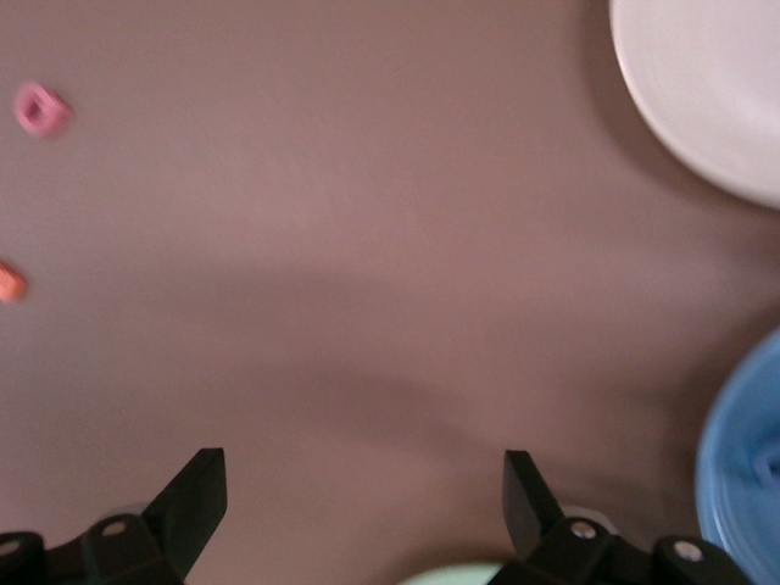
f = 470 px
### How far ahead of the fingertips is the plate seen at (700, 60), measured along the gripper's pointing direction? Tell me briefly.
3.2 in or so.

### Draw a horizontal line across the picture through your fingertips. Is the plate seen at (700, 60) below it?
No.

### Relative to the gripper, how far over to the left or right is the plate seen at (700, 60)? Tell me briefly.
Around 6.3 in to the right.

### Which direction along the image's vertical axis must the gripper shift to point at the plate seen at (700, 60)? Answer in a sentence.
I'd say up.

